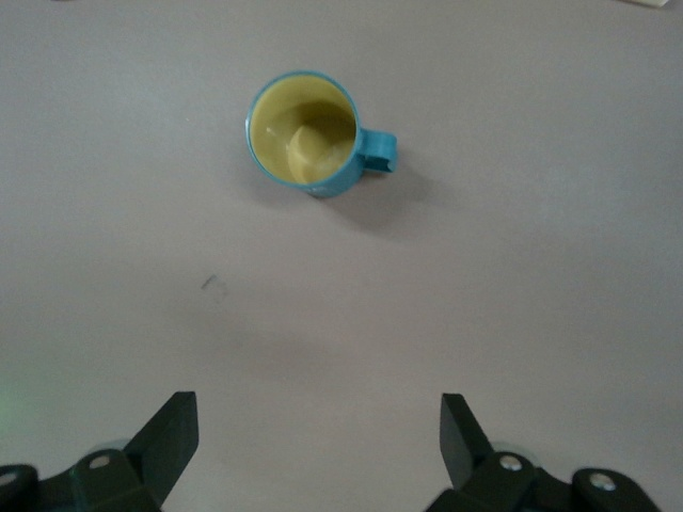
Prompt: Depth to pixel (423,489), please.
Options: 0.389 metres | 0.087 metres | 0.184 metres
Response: 0.389 metres

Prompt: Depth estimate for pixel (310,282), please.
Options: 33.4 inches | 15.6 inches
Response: 15.6 inches

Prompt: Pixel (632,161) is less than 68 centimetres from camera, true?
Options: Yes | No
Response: Yes

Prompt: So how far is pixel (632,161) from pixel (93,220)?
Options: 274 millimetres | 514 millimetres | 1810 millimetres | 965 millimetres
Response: 514 millimetres

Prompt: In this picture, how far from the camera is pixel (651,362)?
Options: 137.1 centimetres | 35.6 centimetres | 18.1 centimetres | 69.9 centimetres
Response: 35.6 centimetres

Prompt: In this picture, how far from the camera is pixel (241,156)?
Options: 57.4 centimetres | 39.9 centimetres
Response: 39.9 centimetres

